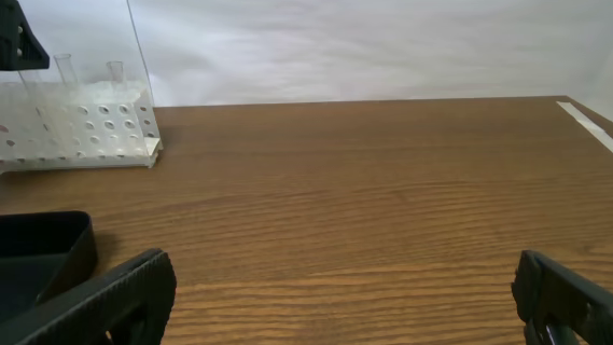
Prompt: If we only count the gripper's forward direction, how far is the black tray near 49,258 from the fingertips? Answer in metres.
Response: 0.127 metres

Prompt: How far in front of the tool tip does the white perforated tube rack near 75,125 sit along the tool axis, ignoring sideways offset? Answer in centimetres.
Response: 27.7 centimetres

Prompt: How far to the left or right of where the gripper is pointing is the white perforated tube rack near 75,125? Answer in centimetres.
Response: left: 33.4 centimetres

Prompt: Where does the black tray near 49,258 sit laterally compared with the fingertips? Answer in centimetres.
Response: left: 27.3 centimetres

